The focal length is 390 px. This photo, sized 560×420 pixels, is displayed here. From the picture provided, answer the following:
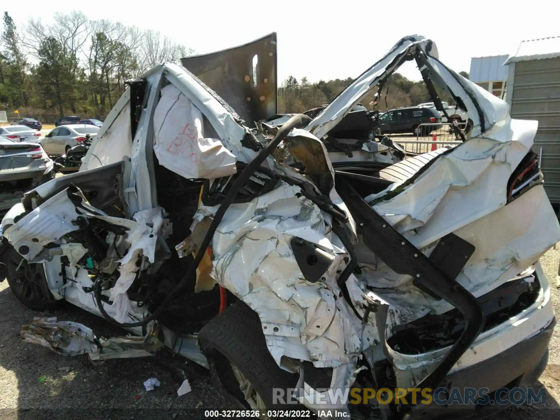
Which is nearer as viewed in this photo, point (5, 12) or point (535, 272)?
point (535, 272)

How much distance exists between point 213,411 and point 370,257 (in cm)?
141

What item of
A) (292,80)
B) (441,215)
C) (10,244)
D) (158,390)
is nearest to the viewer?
(441,215)

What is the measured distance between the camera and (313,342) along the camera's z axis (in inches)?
74.7

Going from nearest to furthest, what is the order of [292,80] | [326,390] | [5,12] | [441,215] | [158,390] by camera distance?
[326,390] → [441,215] → [158,390] → [292,80] → [5,12]

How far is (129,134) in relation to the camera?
119 inches

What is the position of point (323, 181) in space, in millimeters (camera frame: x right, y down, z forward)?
(243, -158, 2203)

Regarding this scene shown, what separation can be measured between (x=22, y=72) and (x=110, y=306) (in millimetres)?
60410

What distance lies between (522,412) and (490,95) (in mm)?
1970

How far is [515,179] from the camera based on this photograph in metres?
2.12

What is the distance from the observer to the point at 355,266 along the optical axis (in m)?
2.06

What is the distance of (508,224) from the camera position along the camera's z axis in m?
2.20

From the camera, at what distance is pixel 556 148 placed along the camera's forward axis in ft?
23.5

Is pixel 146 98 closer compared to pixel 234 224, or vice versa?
pixel 234 224

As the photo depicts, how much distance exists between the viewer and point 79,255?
2934 mm

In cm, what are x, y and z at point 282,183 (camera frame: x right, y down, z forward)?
(2, -14, 217)

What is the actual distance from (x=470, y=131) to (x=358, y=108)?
1.52 metres

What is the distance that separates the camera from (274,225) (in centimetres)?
202

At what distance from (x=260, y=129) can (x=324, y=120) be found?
39cm

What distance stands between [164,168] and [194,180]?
0.46m

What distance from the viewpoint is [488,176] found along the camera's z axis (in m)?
2.14

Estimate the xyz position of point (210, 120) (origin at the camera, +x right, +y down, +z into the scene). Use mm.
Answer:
(-426, -549, 2400)

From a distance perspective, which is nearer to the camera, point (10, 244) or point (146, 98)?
point (146, 98)
